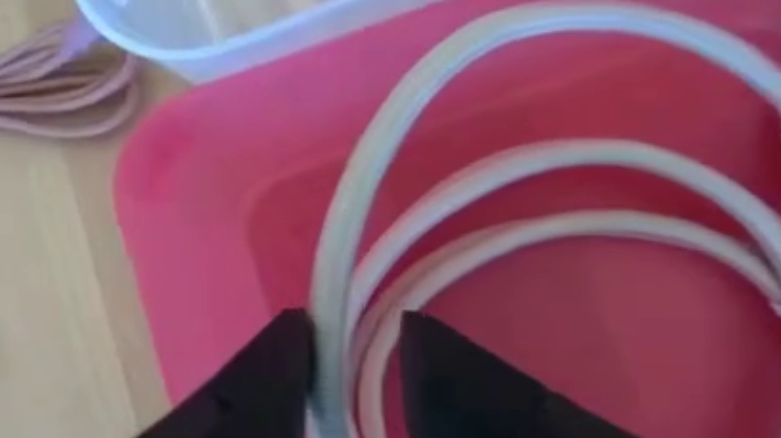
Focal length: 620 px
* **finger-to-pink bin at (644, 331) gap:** 10.2 cm.
